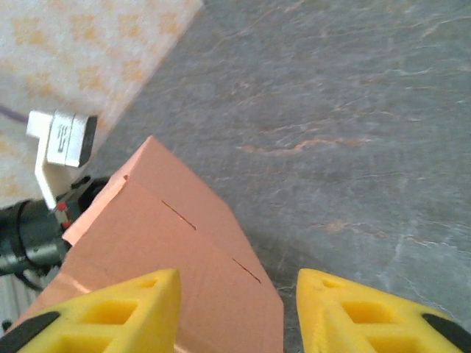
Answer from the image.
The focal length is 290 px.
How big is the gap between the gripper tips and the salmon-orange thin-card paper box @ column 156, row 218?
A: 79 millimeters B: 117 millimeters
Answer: A
